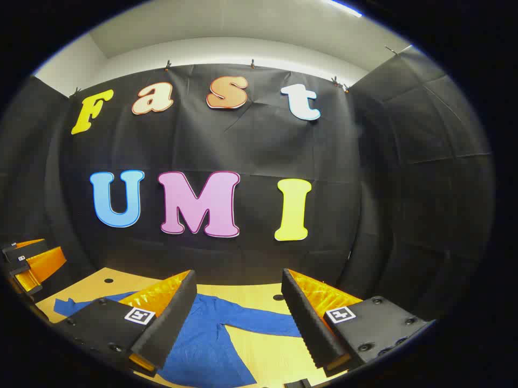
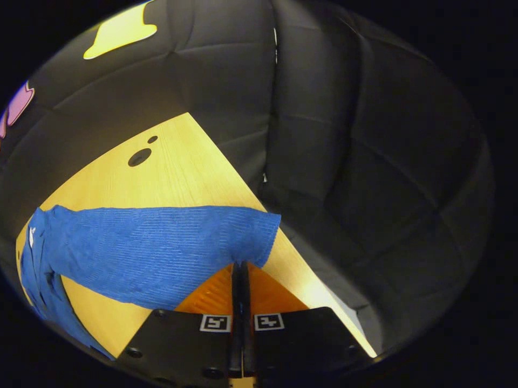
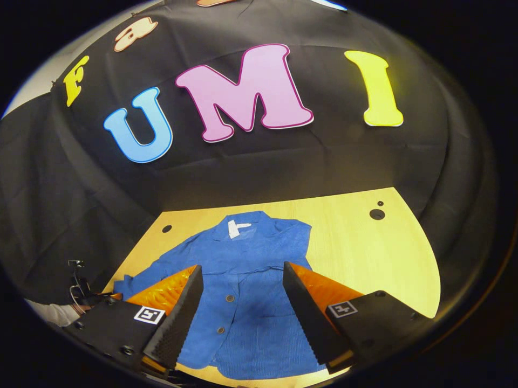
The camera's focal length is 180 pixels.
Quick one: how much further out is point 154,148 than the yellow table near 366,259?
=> From the viewpoint, point 154,148 is farther than the yellow table near 366,259 by approximately 19.1 cm.
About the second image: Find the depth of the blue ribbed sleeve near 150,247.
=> The blue ribbed sleeve near 150,247 has a depth from the camera of 16.3 cm.
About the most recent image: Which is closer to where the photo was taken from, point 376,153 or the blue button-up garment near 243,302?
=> Looking at point 376,153 and the blue button-up garment near 243,302, the camera sits closer to the blue button-up garment near 243,302.
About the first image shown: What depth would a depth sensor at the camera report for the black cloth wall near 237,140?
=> From the lens, the black cloth wall near 237,140 is about 73.4 cm away.
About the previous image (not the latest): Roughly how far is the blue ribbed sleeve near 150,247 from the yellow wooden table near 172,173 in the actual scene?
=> The estimated distance from the yellow wooden table near 172,173 to the blue ribbed sleeve near 150,247 is 14.6 cm.
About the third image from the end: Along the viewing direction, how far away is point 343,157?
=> Looking through the camera, point 343,157 is about 85.7 cm away.
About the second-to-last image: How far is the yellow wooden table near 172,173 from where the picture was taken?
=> The scene depth at the yellow wooden table near 172,173 is 25.4 cm.
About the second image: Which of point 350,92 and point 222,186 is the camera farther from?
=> Depth comparison of point 350,92 and point 222,186: the farther is point 350,92.
